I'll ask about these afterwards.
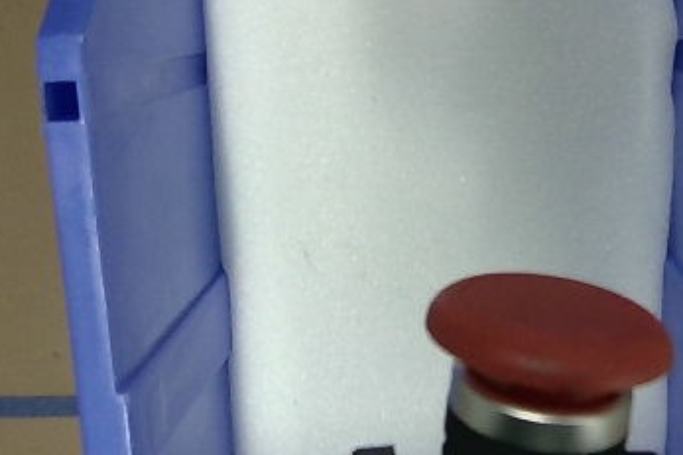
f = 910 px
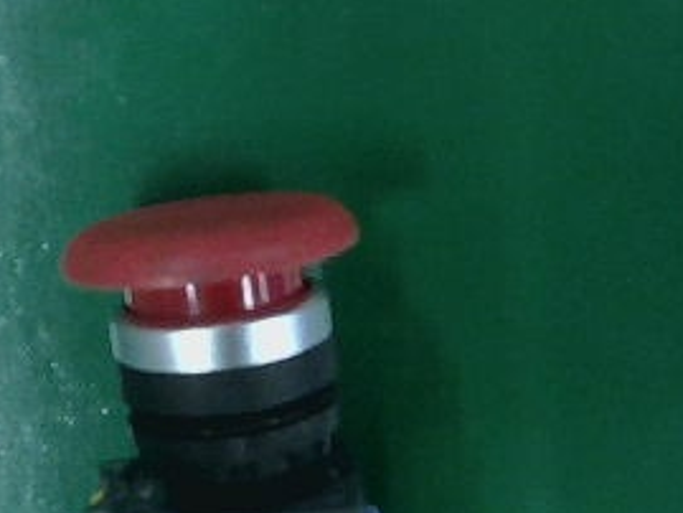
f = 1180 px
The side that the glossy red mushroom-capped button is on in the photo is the left.
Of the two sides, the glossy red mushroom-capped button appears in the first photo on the right.
